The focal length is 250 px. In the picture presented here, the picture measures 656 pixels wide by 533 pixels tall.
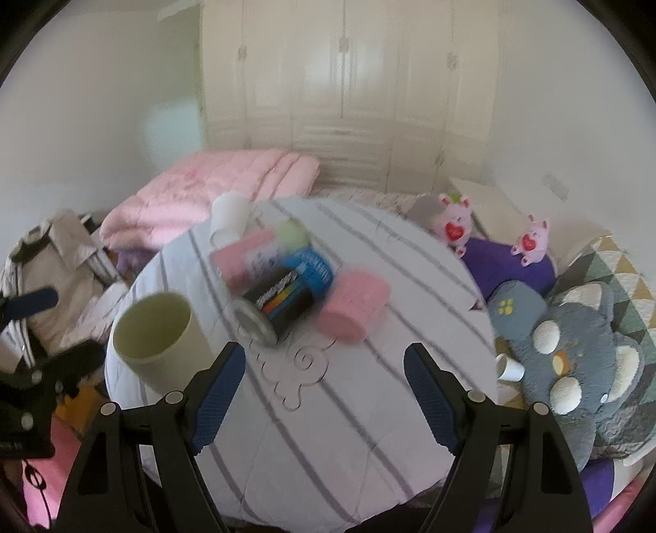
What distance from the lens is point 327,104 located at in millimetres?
1563

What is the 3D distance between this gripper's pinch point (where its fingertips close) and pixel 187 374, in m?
0.118

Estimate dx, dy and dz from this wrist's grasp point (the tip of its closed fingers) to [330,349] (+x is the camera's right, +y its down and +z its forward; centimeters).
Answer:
(0.7, 3.7, 13.6)

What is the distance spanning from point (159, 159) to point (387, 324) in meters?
3.178

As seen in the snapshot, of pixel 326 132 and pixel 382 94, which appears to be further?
pixel 326 132

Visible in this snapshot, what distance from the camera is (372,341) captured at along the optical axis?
10.75 inches

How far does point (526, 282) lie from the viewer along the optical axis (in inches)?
23.89

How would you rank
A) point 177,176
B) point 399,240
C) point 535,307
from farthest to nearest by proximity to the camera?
point 177,176 → point 535,307 → point 399,240

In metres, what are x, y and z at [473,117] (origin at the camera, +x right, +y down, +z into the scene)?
(1.149, -1.248, 1.373)

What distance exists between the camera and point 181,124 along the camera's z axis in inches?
93.52

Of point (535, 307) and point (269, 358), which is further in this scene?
point (535, 307)

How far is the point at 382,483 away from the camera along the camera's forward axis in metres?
0.161

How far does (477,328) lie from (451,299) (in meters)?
0.058

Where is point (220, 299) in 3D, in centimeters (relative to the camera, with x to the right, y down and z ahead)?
(-13.6, 2.5, 31.8)

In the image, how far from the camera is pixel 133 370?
144mm

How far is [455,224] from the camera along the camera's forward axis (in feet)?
1.995

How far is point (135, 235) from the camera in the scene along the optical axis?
913 mm

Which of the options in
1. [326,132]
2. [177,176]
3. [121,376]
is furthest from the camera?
[326,132]

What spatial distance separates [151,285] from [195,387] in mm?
340

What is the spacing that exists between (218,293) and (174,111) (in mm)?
3268

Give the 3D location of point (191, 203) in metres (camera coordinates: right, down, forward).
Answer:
(-0.522, -0.308, 0.875)

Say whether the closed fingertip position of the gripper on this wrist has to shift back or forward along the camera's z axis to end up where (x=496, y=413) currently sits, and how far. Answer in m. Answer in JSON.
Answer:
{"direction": "back", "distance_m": 0.071}

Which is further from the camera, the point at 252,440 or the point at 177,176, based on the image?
the point at 177,176

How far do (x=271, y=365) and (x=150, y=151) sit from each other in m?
3.073

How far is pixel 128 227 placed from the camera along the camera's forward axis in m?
0.910

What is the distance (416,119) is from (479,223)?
105.3 cm

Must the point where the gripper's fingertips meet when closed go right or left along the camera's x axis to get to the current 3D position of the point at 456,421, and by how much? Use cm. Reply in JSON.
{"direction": "right", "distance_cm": 4.0}
